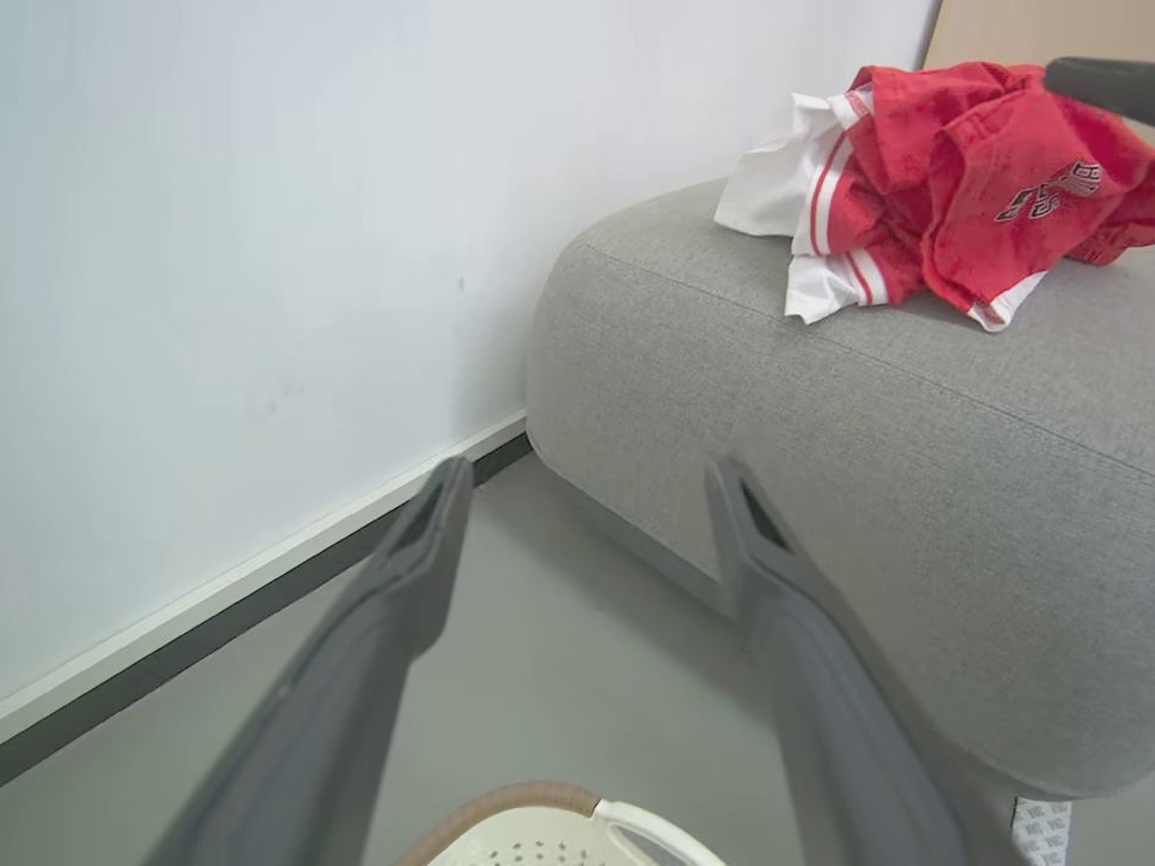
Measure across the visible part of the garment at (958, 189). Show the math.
Real size ~ 15.0 cm
Opposite edges: (953, 304), (964, 64)
Size in pixels = sqrt((964 - 953)**2 + (304 - 64)**2) = 240 px
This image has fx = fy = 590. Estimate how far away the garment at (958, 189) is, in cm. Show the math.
Distance = focal length * real size / size in pixels = 590 * 15.0 / 240 = 36.9 cm
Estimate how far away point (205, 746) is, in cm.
44.2
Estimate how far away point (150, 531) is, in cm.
43.9
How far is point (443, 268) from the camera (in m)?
0.547
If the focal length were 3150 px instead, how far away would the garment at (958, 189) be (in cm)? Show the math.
Distance = focal length * real size / size in pixels = 3150 * 15.0 / 240 = 196.9 cm
